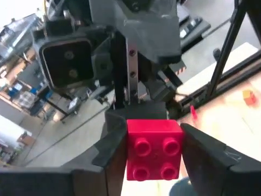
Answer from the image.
Check which of the red block @ 153,150 and pixel 0,113 is farther from the camera. Answer: pixel 0,113
Which object lies further away from the lens, pixel 66,112 or pixel 152,48? Answer: pixel 66,112
Estimate the distance from the camera to pixel 30,165. Answer: 4.47 m
Let me know the depth of pixel 121,13. Answer: 0.10 m
Check if pixel 71,124 is closer to camera than pixel 247,162. True or false? Answer: false
Quick check: how far is the red block @ 153,150 from pixel 152,48? Answer: 0.05 m
